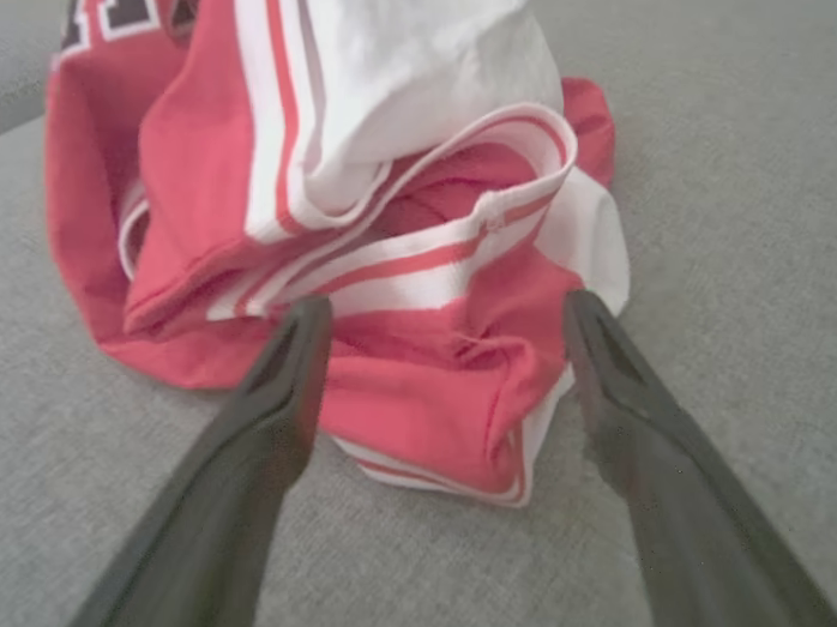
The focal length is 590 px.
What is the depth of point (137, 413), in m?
0.158
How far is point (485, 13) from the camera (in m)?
0.172
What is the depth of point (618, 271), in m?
0.174
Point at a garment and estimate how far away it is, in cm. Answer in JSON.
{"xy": [329, 139], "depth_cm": 12.4}
